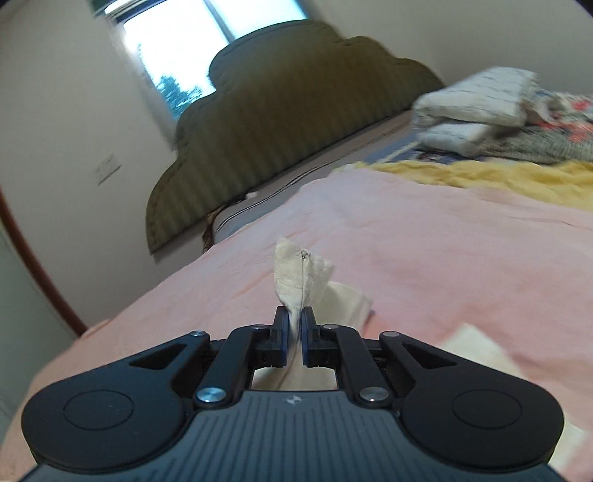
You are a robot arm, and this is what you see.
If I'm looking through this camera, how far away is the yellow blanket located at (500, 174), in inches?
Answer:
Its depth is about 14.5 in.
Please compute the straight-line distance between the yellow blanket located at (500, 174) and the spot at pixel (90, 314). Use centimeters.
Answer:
I get 192.3 cm.
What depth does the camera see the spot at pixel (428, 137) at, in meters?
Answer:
0.692 m, roughly.
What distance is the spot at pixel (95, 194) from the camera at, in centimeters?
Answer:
The spot at pixel (95, 194) sits about 117.5 cm away.
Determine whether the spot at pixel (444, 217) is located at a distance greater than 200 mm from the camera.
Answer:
Yes.
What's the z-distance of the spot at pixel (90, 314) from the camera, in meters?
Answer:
1.297 m or so.
